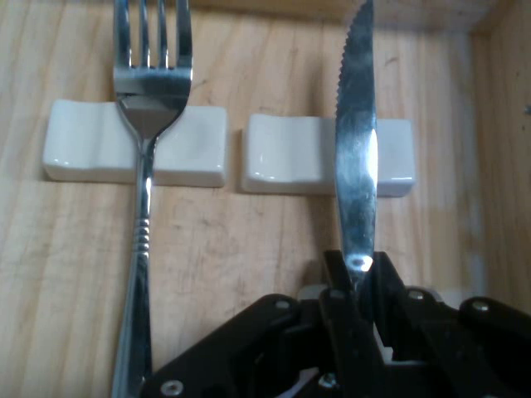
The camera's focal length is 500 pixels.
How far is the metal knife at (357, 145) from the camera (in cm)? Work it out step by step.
True size ~ 1.5 cm
Opposite edges: (336, 145), (377, 145)
Size in pixels = 377 - 336 = 41 px
Depth = focal length * true size / size in pixels = 500 * 1.5 / 41 = 18.3 cm
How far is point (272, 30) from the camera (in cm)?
25.2
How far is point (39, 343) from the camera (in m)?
0.195
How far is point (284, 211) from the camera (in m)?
0.222
